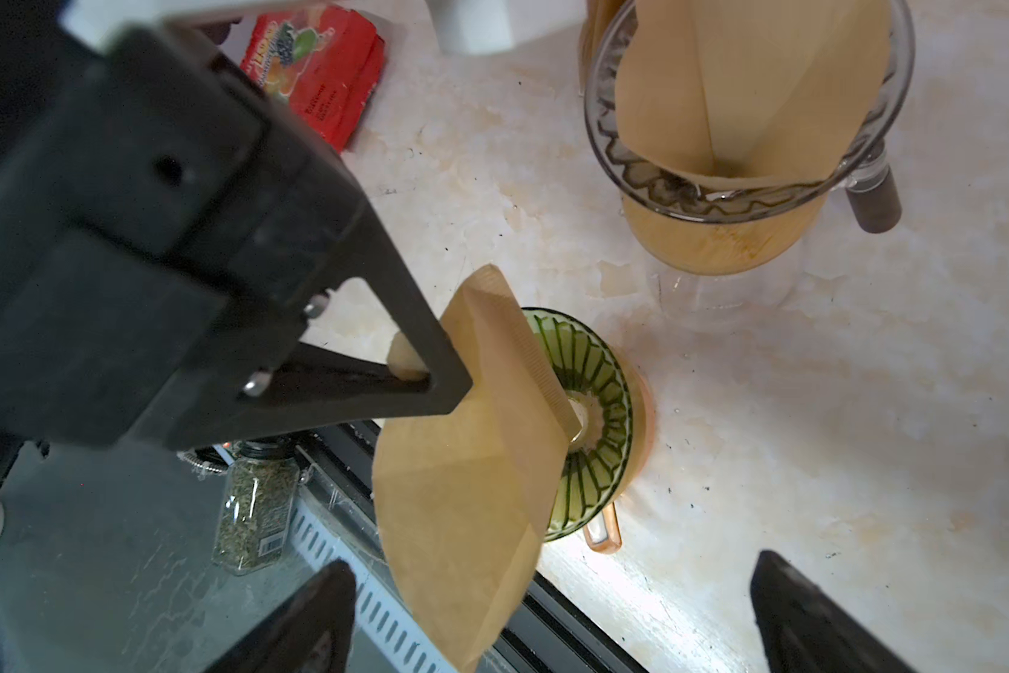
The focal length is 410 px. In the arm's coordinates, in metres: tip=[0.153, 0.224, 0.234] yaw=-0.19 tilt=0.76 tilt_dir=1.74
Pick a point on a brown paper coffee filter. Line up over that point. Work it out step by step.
Brown paper coffee filter: at (497, 432)
Where the gripper would land: (642, 487)
Gap right in the image ≈ -0.029 m
Gap up in the image ≈ 0.032 m
Image right, in the arm's axes = (cos(yaw), sin(yaw)) = (cos(-0.19), sin(-0.19)) = (0.982, -0.189)
Image up, in the arm's axes = (-sin(yaw), cos(yaw)) = (0.189, 0.982)
Move = gap right · image right + gap up · image up = -0.029 · (0.982, -0.189) + 0.032 · (0.189, 0.982) = (-0.022, 0.037) m
Goal = tip + move = (0.153, 0.224) + (-0.022, 0.037) = (0.131, 0.261) m
Distance to move = √((-0.022)² + 0.037²) = 0.043 m
Lined up to begin with (within 0.02 m)? 0.043 ≥ 0.02, so no
